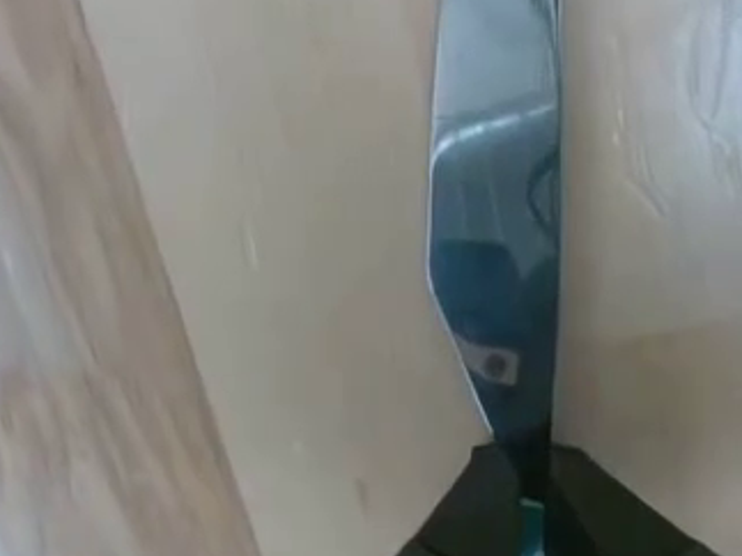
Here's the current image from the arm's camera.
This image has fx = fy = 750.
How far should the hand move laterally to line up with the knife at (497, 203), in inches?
left 0.2 inches
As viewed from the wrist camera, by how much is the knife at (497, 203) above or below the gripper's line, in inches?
up 1.6 inches
